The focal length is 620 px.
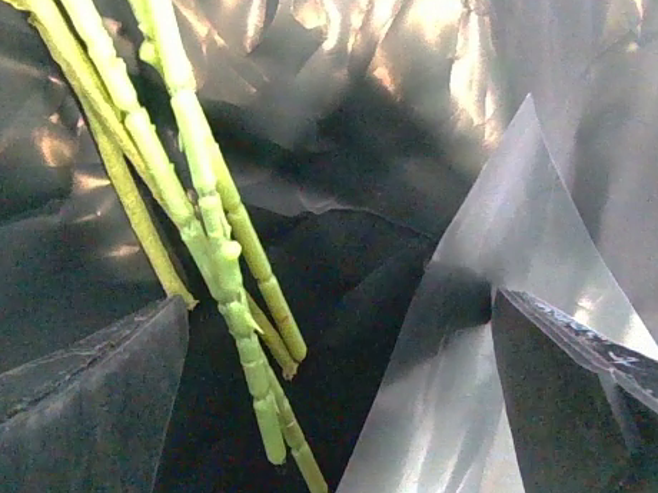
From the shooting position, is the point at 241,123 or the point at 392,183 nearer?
the point at 241,123

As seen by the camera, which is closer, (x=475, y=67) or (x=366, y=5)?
(x=366, y=5)

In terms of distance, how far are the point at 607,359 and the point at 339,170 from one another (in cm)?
9.2

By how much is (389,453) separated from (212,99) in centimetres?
11.2

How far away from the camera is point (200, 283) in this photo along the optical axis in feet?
0.507

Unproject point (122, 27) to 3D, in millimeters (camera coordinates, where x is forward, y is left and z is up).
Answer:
(130, 44, 46)

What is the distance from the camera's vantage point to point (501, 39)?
0.609 ft

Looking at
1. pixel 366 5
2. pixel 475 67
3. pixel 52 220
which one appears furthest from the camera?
pixel 475 67

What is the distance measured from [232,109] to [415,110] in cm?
5.6

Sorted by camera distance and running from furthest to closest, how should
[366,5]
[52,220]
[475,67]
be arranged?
[475,67] → [366,5] → [52,220]

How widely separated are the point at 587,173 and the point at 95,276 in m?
0.169

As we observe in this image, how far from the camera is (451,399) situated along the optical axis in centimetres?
18.4

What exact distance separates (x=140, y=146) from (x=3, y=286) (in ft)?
0.141

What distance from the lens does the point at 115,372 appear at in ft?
0.349

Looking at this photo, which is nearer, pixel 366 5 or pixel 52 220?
pixel 52 220

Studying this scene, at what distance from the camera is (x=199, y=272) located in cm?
15.3

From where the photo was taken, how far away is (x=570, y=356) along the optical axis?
9.8 centimetres

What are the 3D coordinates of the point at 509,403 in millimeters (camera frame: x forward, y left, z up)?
(133, -39, -34)

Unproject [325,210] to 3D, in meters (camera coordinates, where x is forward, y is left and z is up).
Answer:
(0.169, 0.001, 0.010)

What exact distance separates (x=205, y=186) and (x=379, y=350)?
85mm

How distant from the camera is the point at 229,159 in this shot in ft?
0.499

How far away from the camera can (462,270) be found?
173mm

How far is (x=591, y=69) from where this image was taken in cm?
20.8
